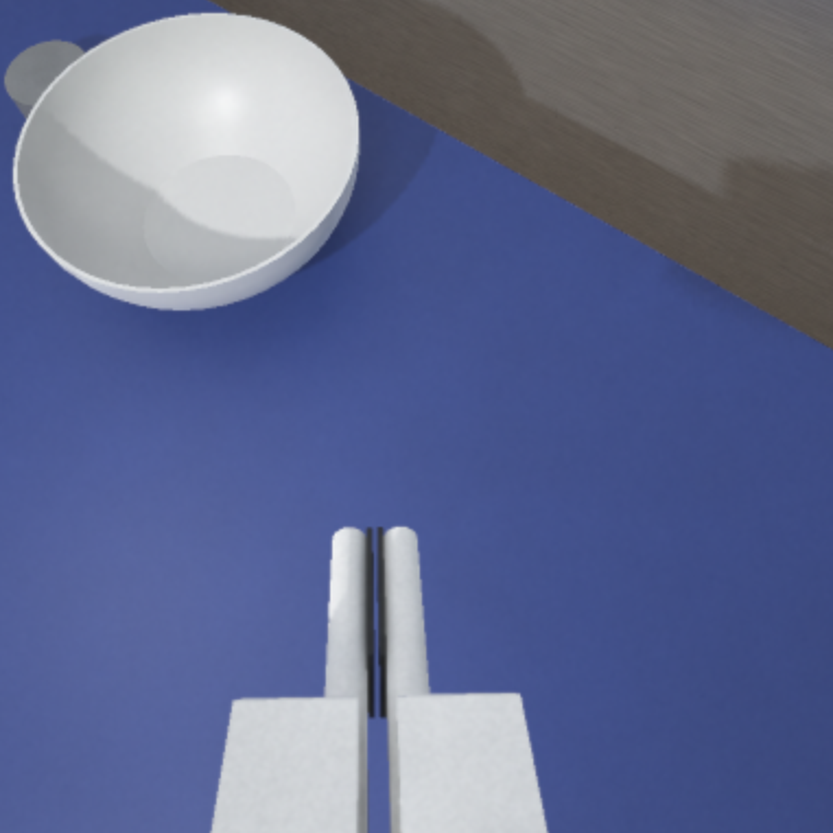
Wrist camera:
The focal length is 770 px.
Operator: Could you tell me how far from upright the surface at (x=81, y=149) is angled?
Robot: Approximately 32°.
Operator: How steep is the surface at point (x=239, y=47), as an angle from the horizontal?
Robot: Approximately 74°.
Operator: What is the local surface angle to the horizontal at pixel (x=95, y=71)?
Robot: Approximately 82°.
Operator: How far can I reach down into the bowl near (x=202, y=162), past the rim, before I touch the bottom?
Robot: Approximately 5.5 centimeters.
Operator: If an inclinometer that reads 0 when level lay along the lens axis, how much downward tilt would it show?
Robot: Approximately 69°.
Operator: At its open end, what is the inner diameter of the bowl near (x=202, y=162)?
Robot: Approximately 14.8 centimeters.
